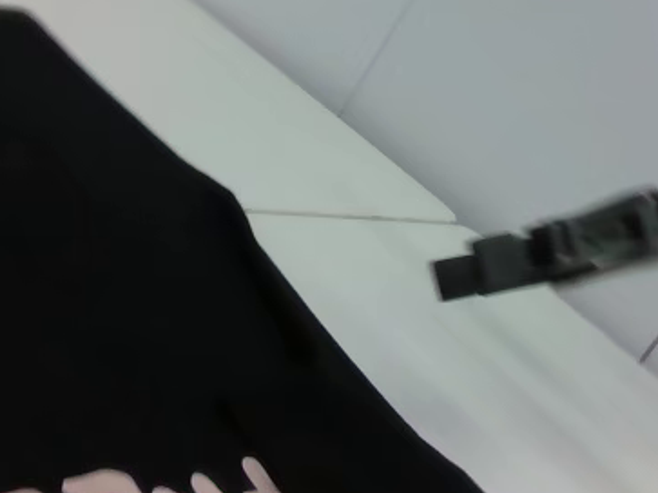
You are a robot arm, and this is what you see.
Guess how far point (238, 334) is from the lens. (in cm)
53.1 centimeters.
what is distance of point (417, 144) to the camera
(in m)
1.002 meters.
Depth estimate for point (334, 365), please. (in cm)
55.8 centimeters.
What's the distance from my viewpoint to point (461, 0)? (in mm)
976 millimeters.
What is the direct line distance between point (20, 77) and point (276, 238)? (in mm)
182 millimeters.
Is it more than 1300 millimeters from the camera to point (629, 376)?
No.
